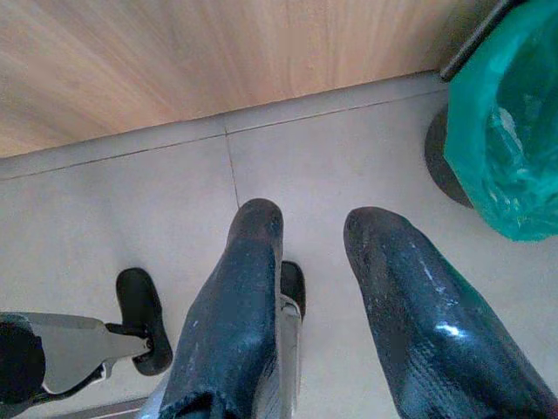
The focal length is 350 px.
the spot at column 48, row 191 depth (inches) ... 27
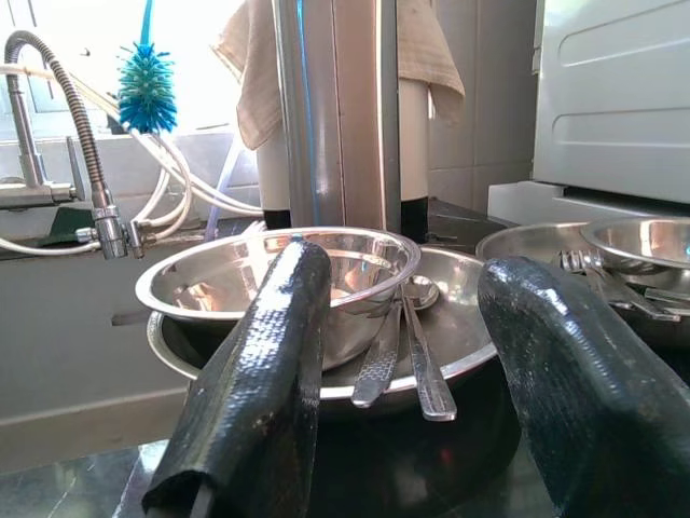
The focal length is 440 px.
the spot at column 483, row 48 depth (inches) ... 26
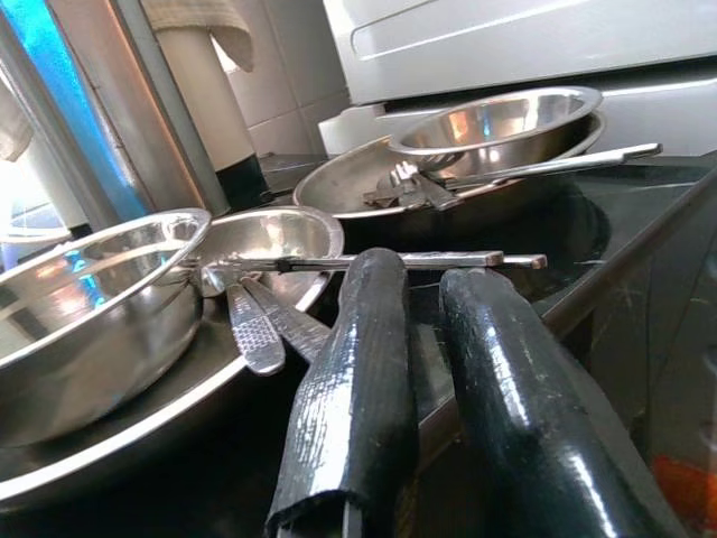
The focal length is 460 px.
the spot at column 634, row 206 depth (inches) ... 9
